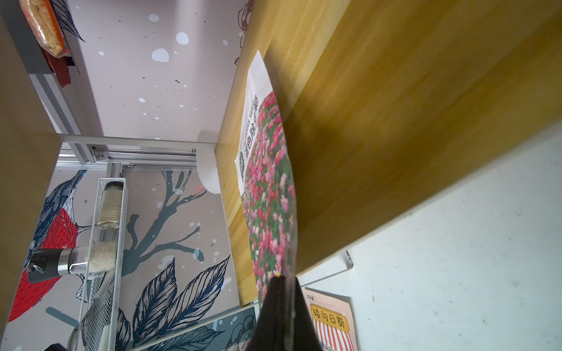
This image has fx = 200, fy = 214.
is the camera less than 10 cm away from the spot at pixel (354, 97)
yes

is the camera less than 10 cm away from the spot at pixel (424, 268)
no

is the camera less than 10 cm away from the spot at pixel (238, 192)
no

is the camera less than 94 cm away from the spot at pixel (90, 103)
yes

